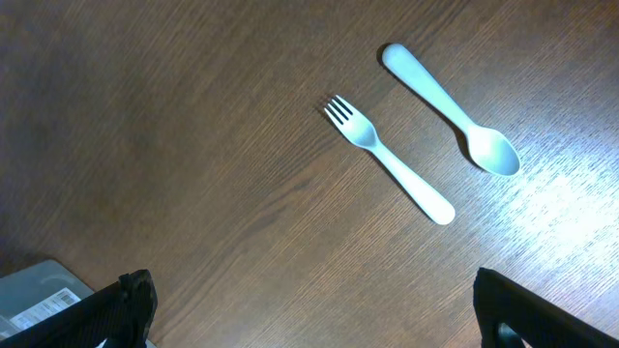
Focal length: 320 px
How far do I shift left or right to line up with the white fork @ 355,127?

4.4cm right

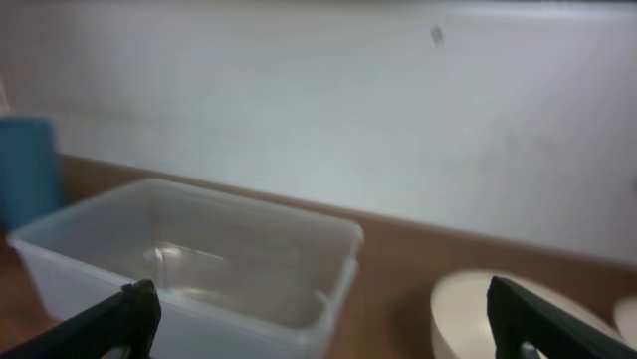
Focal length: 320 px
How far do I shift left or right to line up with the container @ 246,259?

9.7cm left

